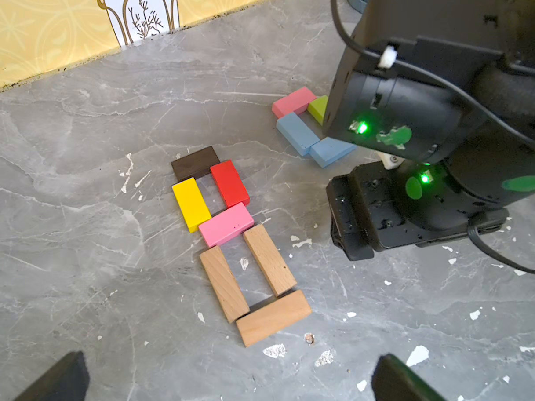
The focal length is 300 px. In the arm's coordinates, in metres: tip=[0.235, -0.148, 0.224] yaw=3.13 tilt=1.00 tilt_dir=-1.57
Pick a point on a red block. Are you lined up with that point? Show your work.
Red block: at (232, 190)
Going straight down, the gripper lands at: (230, 381)
Offset right in the picture ~ 0.005 m
Offset up in the picture ~ 0.191 m
Picture right, in the arm's axes = (cos(yaw), sin(yaw)) = (cos(3.13), sin(3.13)) = (-1.000, 0.012)
Picture up, in the arm's axes = (-sin(yaw), cos(yaw)) = (-0.012, -1.000)
Move = offset right * picture right + offset up * picture up = 0.005 * (-1.000, 0.012) + 0.191 * (-0.012, -1.000) = (-0.007, -0.191) m
Target = tip + move = (0.235, -0.148) + (-0.007, -0.191) = (0.228, -0.339) m
Distance to move = sqrt((-0.007)**2 + (-0.191)**2) = 0.191 m
Lined up (within 0.02 m)? 0.191 >= 0.02, so no
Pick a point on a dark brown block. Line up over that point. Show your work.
Dark brown block: at (194, 165)
Going straight down, the gripper lands at: (230, 381)
Offset right in the picture ~ -0.044 m
Offset up in the picture ~ 0.228 m
Picture right, in the arm's axes = (cos(yaw), sin(yaw)) = (cos(3.13), sin(3.13)) = (-1.000, 0.012)
Picture up, in the arm's axes = (-sin(yaw), cos(yaw)) = (-0.012, -1.000)
Move = offset right * picture right + offset up * picture up = -0.044 * (-1.000, 0.012) + 0.228 * (-0.012, -1.000) = (0.041, -0.229) m
Target = tip + move = (0.235, -0.148) + (0.041, -0.229) = (0.276, -0.377) m
Distance to move = sqrt(0.041**2 + (-0.229)**2) = 0.233 m
Lined up already (within 0.02 m)? 0.233 >= 0.02, so no
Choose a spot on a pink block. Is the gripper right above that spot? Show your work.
Pink block: at (232, 220)
Going straight down, the gripper lands at: (230, 381)
Offset right in the picture ~ 0.004 m
Offset up in the picture ~ 0.151 m
Picture right, in the arm's axes = (cos(yaw), sin(yaw)) = (cos(3.13), sin(3.13)) = (-1.000, 0.012)
Picture up, in the arm's axes = (-sin(yaw), cos(yaw)) = (-0.012, -1.000)
Move = offset right * picture right + offset up * picture up = 0.004 * (-1.000, 0.012) + 0.151 * (-0.012, -1.000) = (-0.006, -0.151) m
Target = tip + move = (0.235, -0.148) + (-0.006, -0.151) = (0.229, -0.299) m
Distance to move = sqrt((-0.006)**2 + (-0.151)**2) = 0.151 m
Lined up (within 0.02 m)? 0.151 >= 0.02, so no
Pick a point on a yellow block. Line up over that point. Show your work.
Yellow block: at (188, 195)
Going straight down, the gripper lands at: (230, 381)
Offset right in the picture ~ -0.049 m
Offset up in the picture ~ 0.185 m
Picture right, in the arm's axes = (cos(yaw), sin(yaw)) = (cos(3.13), sin(3.13)) = (-1.000, 0.012)
Picture up, in the arm's axes = (-sin(yaw), cos(yaw)) = (-0.012, -1.000)
Move = offset right * picture right + offset up * picture up = -0.049 * (-1.000, 0.012) + 0.185 * (-0.012, -1.000) = (0.047, -0.186) m
Target = tip + move = (0.235, -0.148) + (0.047, -0.186) = (0.282, -0.334) m
Distance to move = sqrt(0.047**2 + (-0.186)**2) = 0.192 m
Lined up already (within 0.02 m)? 0.192 >= 0.02, so no
